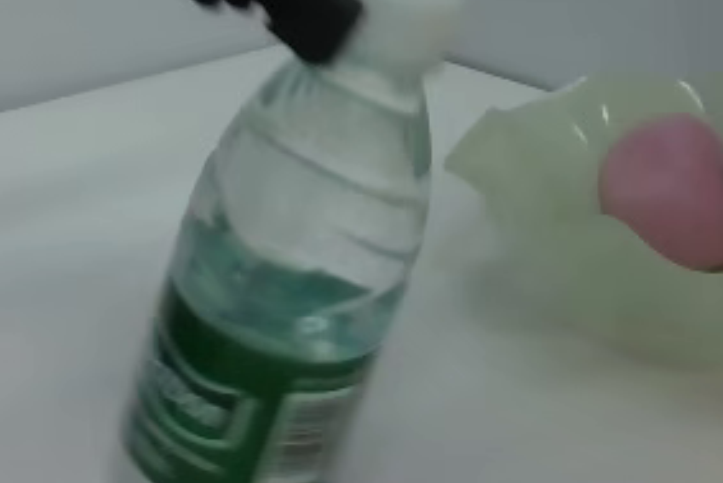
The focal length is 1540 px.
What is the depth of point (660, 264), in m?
0.49
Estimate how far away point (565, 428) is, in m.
0.49
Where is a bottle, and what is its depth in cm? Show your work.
Position in the image: (302, 233)
Edges: (183, 230), (397, 306)
Apparent size = √((397 − 183)² + (306 − 230)²) = 227 px
Physical size ≈ 5.9 cm
Distance = focal length × physical size / apparent size = 1540 × 5.9 / 227 = 40.0 cm
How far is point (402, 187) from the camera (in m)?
0.39
